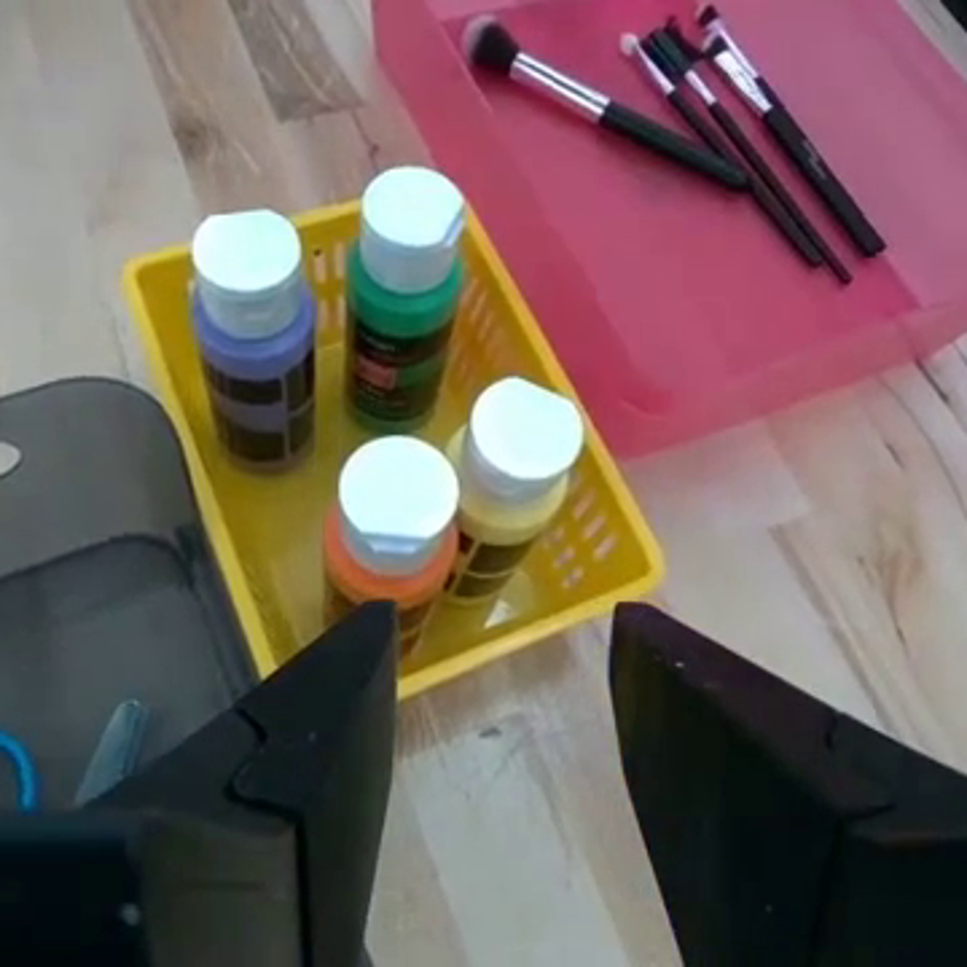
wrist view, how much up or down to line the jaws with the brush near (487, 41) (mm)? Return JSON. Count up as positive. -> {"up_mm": 104}
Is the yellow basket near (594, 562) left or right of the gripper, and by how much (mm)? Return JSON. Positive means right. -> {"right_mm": 41}
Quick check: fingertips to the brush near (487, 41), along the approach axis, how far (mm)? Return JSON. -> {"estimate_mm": 330}
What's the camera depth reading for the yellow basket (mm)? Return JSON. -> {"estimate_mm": 267}
